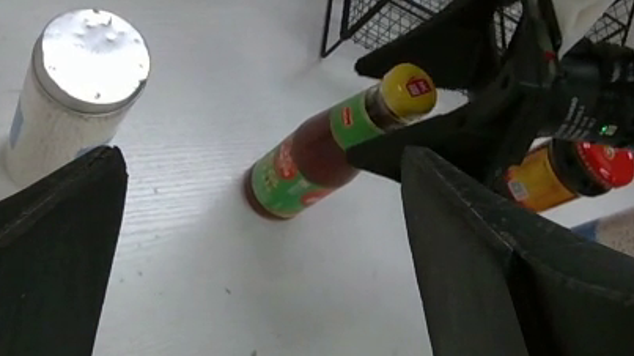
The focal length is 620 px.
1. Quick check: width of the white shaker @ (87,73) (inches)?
2.0 in
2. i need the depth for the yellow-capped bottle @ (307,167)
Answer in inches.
16.4 in
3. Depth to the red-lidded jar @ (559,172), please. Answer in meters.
0.526 m
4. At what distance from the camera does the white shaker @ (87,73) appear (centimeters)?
29.8 cm
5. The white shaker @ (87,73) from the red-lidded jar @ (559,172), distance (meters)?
0.409 m
